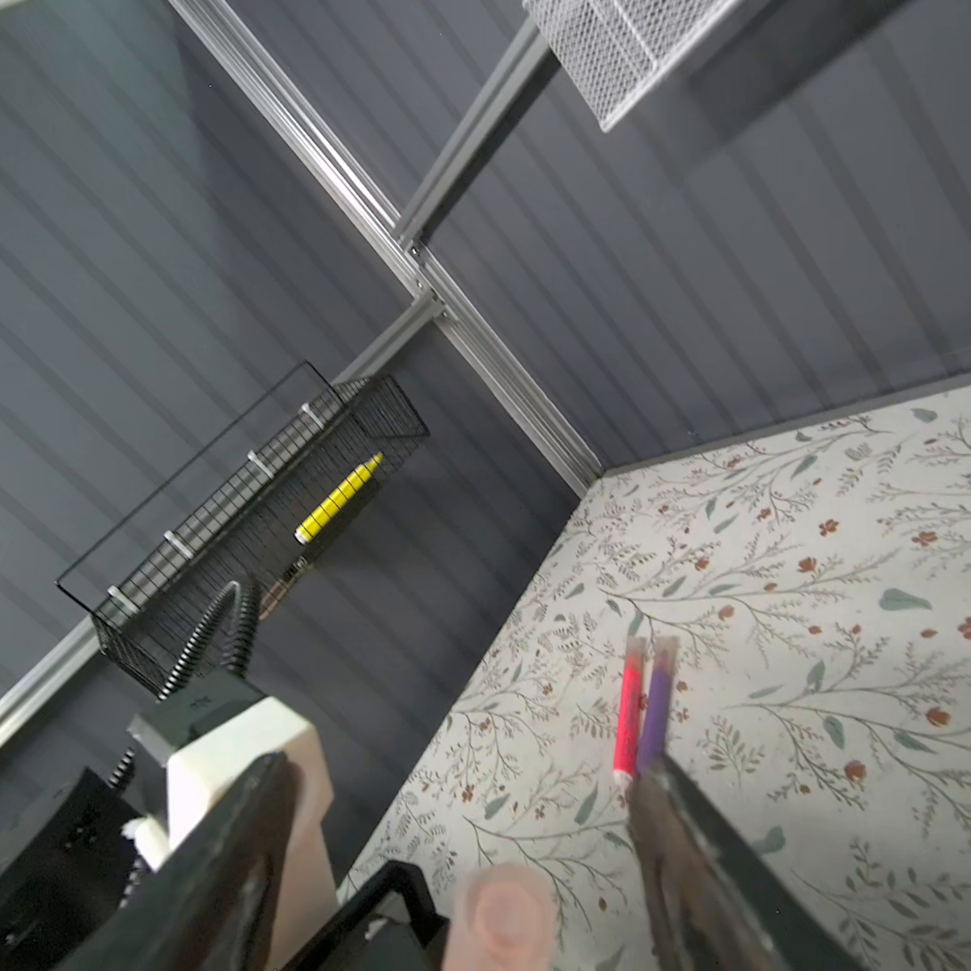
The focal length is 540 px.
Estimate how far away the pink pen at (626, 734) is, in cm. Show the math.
Actual size ≈ 13.2 cm
Edge pixels: (623, 788), (634, 637)
Size in the image = √((634 − 623)² + (788 − 637)²) = 151 px
Distance from the camera = focal length × actual size ÷ size in the image = 540 × 13.2 ÷ 151 = 47.2 cm
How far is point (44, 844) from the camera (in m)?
0.18
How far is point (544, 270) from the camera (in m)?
0.72
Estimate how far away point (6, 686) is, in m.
0.54
